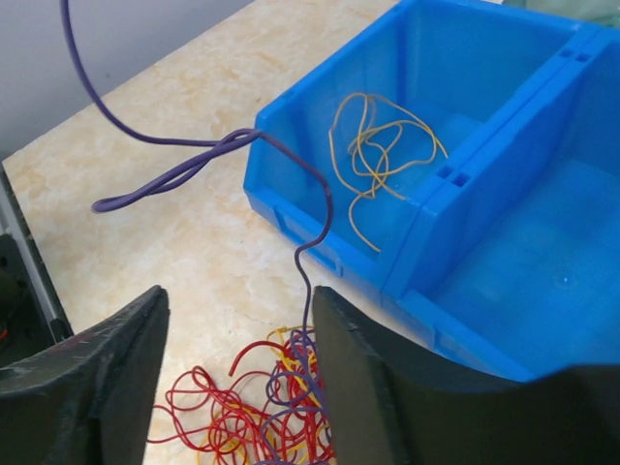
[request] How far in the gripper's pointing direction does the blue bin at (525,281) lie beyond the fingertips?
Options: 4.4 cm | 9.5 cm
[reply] 9.5 cm
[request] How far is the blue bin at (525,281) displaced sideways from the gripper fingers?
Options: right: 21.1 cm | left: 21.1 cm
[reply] right: 21.1 cm
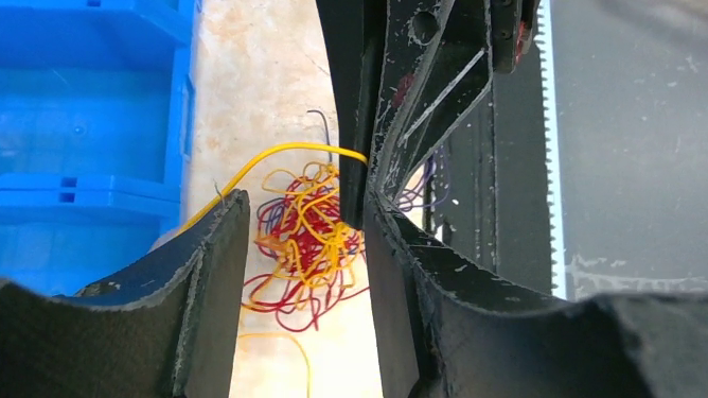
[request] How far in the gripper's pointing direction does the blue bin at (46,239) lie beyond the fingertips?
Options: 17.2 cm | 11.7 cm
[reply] 11.7 cm
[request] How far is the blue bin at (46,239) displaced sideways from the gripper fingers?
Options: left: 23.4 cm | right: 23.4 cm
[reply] left: 23.4 cm
